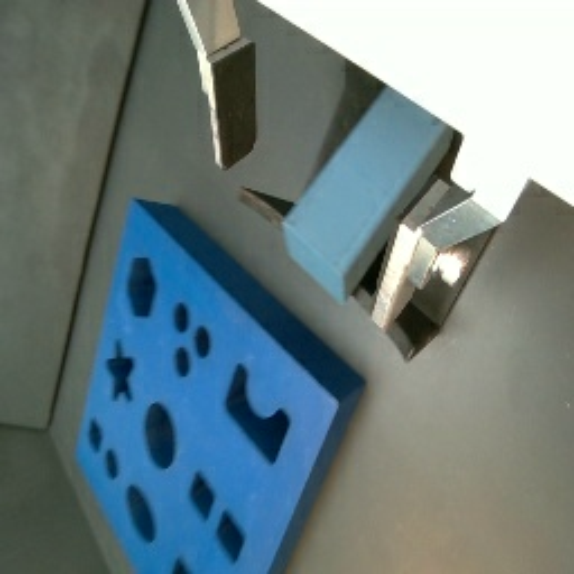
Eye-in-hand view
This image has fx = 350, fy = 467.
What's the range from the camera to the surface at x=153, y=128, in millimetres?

369 millimetres

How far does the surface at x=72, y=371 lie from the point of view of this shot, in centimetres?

47.5 centimetres

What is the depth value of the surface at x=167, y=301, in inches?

11.3 inches

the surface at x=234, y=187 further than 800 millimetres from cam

no

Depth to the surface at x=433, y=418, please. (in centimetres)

22.4 centimetres

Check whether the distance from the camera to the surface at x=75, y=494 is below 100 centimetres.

yes

